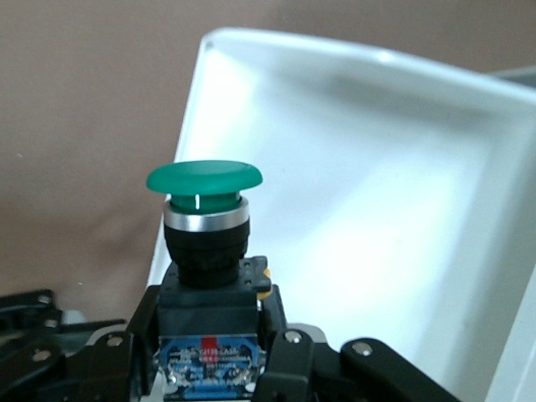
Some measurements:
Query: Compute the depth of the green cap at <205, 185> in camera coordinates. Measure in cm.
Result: Roughly 12.5 centimeters from the viewpoint.
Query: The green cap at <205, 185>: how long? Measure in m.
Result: It's about 0.035 meters long.
